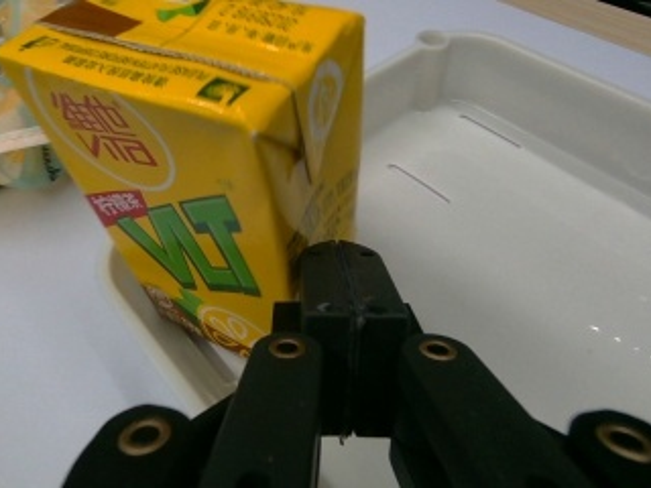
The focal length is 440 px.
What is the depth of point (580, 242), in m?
0.185
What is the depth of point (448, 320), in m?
0.168
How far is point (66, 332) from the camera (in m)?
0.171
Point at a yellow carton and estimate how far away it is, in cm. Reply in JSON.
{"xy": [192, 96], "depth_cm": 7.5}
